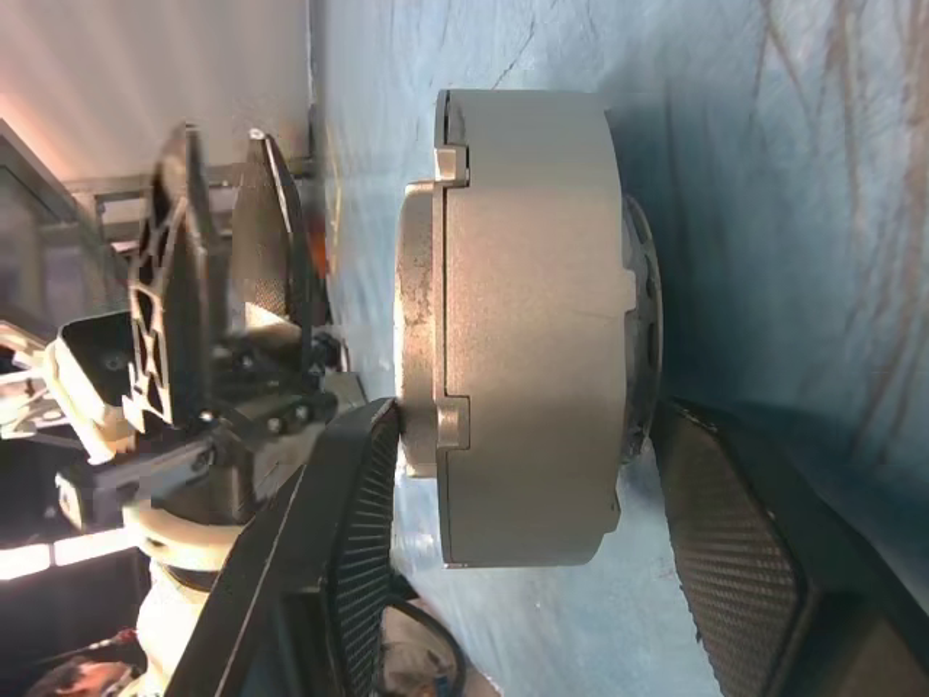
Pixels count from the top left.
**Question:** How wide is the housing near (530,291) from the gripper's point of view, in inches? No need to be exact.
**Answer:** 2 in

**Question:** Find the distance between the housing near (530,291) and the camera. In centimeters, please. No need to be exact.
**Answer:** 8 cm

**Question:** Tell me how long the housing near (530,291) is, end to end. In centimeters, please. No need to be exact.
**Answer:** 8 cm

